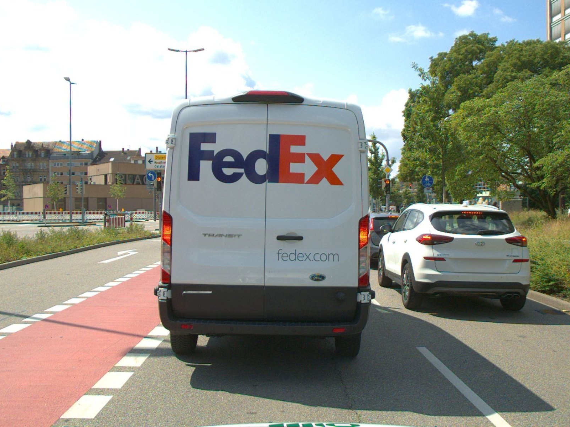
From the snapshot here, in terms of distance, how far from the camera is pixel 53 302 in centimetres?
918

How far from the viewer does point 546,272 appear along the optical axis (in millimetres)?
10667

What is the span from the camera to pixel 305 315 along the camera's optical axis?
5.12 m

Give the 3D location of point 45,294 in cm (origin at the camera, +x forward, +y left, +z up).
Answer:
(1002, 417, -134)

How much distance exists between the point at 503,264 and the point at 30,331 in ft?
21.6

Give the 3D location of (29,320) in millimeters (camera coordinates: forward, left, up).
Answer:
(7787, 3461, -1376)

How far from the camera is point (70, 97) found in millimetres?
52239

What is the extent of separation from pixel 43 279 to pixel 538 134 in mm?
30059

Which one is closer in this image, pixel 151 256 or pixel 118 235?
pixel 151 256

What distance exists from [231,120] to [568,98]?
2775 centimetres

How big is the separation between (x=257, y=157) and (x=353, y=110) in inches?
39.2

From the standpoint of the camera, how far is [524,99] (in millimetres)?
30071

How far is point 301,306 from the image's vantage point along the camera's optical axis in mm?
5092

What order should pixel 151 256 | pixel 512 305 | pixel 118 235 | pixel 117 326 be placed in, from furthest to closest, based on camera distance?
pixel 118 235
pixel 151 256
pixel 512 305
pixel 117 326

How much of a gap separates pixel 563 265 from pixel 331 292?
661 centimetres

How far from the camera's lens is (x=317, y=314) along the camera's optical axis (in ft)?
16.8

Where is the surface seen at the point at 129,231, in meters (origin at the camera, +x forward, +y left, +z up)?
(28.45, 7.69, -0.85)

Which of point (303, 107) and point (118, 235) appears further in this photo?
point (118, 235)

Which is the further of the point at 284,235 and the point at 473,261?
the point at 473,261

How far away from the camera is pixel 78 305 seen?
8787mm

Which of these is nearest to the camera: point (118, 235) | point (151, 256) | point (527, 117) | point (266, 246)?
point (266, 246)

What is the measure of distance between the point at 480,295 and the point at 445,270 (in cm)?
77

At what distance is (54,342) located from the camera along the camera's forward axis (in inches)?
258
